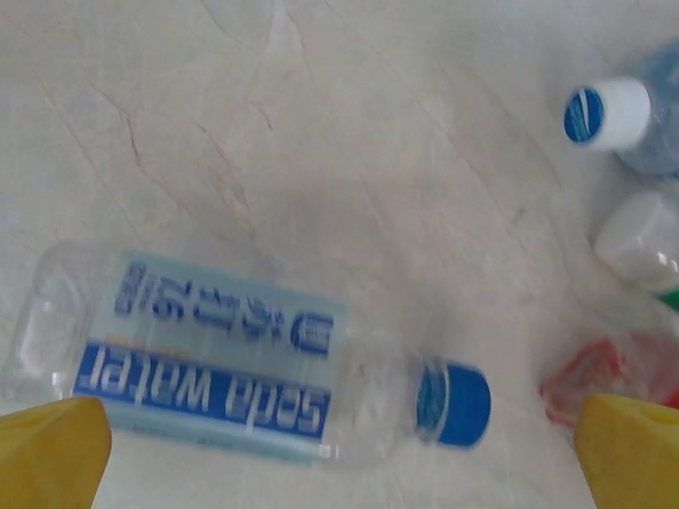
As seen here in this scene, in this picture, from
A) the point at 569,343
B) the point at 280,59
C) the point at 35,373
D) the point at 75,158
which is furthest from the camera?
the point at 569,343

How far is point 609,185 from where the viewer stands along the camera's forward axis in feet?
0.785

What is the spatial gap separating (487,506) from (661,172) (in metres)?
0.176

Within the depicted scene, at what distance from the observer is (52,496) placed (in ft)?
0.252

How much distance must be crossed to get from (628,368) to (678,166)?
0.094 metres

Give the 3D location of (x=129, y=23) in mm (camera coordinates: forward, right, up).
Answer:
(198, -91, 100)

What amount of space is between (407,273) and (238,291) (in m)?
0.092

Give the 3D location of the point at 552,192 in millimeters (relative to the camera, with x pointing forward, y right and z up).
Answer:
(234, 107, 31)

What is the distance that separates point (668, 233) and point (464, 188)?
92 millimetres

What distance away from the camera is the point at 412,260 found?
21.7 cm

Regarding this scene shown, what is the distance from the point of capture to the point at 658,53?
0.676ft

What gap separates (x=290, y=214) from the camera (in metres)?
0.206

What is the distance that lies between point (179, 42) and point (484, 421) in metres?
0.202

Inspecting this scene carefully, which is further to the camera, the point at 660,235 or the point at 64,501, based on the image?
the point at 660,235

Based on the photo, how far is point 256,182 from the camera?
0.204 m

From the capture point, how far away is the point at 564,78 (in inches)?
9.46

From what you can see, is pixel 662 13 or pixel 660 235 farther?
pixel 662 13

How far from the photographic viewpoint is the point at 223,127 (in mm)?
203

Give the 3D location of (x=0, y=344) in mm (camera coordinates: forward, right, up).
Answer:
(179, -132, -35)

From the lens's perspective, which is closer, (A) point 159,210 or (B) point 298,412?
(B) point 298,412

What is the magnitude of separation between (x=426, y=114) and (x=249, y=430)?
0.161 m

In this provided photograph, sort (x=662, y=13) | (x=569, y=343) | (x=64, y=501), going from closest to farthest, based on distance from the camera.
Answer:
(x=64, y=501)
(x=569, y=343)
(x=662, y=13)

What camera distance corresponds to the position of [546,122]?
0.236 meters
